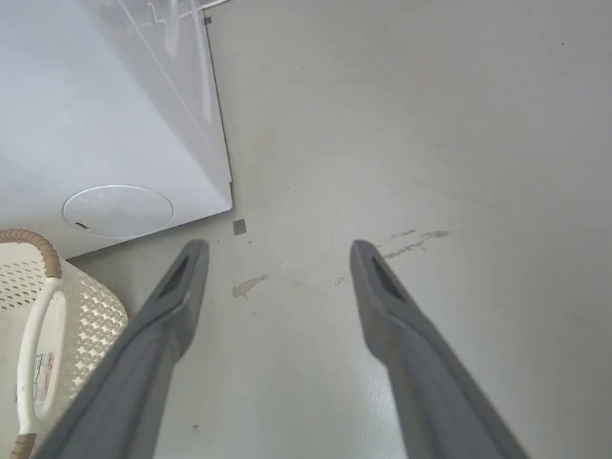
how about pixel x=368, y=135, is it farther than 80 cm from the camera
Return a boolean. False
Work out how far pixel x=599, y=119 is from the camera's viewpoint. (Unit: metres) 0.434 m or so.
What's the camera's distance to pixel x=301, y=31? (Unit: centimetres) 58.7 cm, roughly.
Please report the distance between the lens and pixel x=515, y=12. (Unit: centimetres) About 52.3 cm from the camera.
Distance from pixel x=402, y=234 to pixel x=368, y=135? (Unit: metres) 0.145 m
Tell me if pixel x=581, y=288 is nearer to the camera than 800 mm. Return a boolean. True
